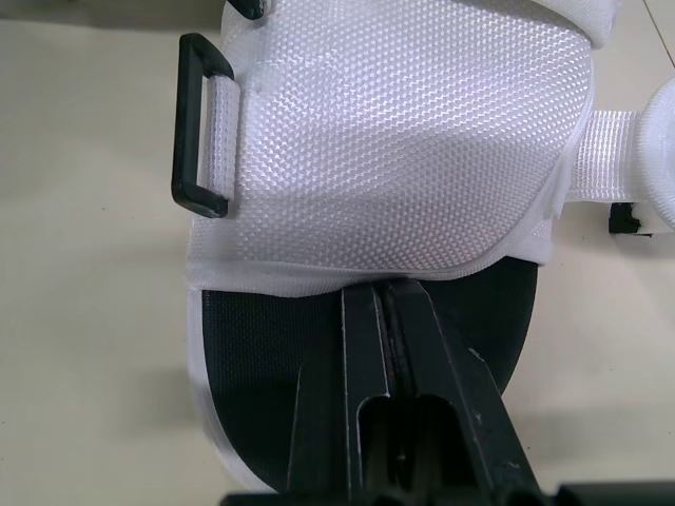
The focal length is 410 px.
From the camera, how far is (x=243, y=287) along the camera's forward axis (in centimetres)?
9.3

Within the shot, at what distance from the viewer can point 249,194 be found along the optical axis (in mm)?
83

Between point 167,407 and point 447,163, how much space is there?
87 mm

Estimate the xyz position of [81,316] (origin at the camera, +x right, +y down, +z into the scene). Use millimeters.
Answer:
(-64, 15, 102)

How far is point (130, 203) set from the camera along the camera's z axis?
0.113 metres

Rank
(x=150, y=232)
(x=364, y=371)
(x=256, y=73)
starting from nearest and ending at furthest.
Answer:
(x=364, y=371) < (x=256, y=73) < (x=150, y=232)

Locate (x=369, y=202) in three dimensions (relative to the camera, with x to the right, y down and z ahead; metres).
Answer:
(0.006, -0.011, 0.085)

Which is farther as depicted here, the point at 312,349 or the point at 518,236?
the point at 518,236

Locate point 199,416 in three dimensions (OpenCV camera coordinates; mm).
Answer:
(-34, 39, 98)

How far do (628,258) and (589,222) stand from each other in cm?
2.2

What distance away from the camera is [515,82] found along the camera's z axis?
0.298 ft

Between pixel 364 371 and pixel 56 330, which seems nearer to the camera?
pixel 364 371

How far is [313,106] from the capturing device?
0.083m

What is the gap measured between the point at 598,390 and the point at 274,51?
14.5 cm

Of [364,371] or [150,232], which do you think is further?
[150,232]

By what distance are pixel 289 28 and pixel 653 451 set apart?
170 millimetres

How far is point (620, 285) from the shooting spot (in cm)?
15.8

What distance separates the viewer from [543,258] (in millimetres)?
111

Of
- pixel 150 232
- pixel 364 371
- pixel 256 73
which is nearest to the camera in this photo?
pixel 364 371

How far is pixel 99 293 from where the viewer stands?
0.341 feet

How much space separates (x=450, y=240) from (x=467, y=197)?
0.010 metres

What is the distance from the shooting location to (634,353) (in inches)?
5.86
